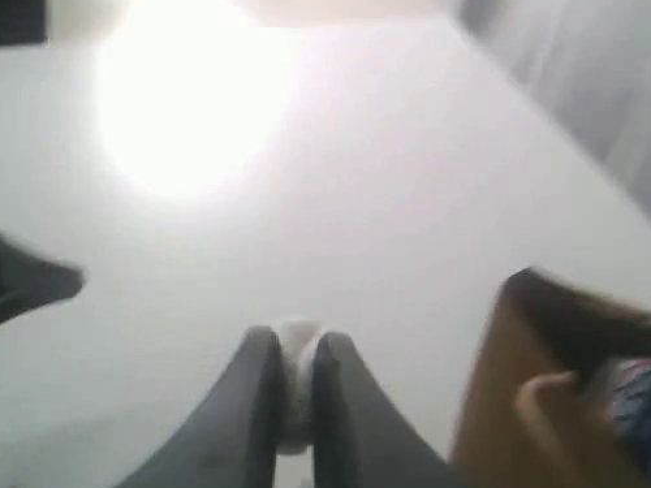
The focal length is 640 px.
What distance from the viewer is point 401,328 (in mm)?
614

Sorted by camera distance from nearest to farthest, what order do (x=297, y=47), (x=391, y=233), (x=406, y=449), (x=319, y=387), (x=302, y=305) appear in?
1. (x=406, y=449)
2. (x=319, y=387)
3. (x=302, y=305)
4. (x=391, y=233)
5. (x=297, y=47)

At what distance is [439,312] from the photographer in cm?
63.5

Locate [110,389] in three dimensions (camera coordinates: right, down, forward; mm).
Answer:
(-179, 121, 535)

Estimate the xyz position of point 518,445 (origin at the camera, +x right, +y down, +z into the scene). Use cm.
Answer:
(7.1, 7.4, 24.7)

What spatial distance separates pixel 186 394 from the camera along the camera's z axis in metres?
0.539

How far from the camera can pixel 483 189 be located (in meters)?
0.785

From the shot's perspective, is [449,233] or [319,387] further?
[449,233]

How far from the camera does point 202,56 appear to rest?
0.954m

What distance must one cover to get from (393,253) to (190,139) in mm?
301

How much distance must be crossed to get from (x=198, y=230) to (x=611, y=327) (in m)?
0.467

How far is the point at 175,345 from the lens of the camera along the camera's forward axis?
57.3 centimetres

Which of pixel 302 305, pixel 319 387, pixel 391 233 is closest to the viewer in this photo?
pixel 319 387

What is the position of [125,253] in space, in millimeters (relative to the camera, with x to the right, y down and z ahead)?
(-203, 9, 646)

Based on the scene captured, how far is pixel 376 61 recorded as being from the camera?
3.249 ft

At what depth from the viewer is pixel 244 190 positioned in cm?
73.5

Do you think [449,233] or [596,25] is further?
[596,25]

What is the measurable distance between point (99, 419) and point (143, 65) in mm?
575

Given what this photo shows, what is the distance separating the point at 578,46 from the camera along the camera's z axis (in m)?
0.979

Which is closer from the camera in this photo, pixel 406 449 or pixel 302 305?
pixel 406 449

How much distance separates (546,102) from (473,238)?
45.4 cm

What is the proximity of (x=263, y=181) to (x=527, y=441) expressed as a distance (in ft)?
1.805

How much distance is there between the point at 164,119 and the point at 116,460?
46.8 cm
